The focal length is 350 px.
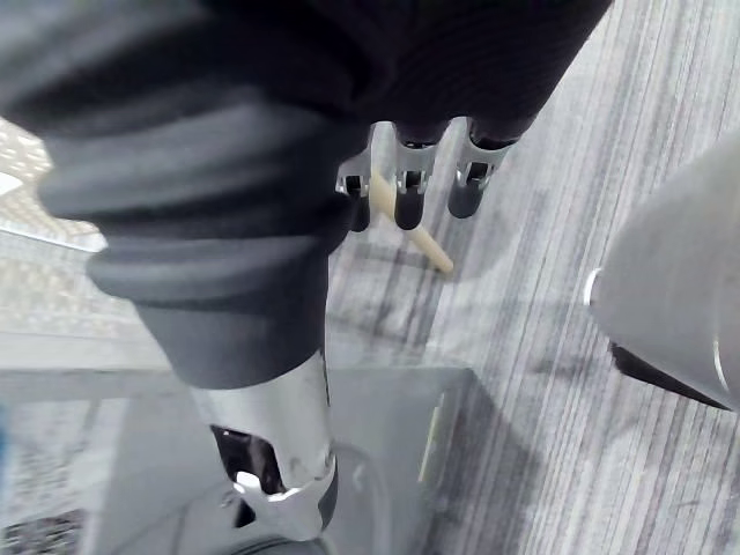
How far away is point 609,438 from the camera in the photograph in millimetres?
466

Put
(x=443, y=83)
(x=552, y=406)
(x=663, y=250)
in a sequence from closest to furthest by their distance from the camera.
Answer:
(x=443, y=83)
(x=663, y=250)
(x=552, y=406)

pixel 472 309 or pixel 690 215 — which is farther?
pixel 472 309

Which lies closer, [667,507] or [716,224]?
[716,224]

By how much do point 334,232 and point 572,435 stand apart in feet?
1.846

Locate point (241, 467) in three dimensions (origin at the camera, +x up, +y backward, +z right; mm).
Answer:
(-36, -70, -24)

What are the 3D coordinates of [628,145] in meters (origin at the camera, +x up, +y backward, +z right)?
(0.220, -0.527, 0.408)

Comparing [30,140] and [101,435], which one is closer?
[101,435]

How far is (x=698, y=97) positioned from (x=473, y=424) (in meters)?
0.588

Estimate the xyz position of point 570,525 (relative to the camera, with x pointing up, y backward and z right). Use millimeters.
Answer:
(-318, -464, 284)

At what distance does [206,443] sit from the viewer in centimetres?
16.7

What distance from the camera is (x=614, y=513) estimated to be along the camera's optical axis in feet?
1.464

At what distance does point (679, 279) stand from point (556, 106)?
57.1cm

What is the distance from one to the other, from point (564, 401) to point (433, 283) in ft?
0.874

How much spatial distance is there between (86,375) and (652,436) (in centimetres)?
60.1

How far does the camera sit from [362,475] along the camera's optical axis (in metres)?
0.301

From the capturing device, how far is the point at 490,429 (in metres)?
0.533

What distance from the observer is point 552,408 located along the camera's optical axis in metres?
0.503

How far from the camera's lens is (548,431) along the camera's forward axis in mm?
498

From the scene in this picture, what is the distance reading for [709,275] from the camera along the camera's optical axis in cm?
12.7

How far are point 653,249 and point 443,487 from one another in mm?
501

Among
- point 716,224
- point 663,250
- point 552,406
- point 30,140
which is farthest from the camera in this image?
point 552,406

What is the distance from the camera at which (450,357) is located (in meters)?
0.581
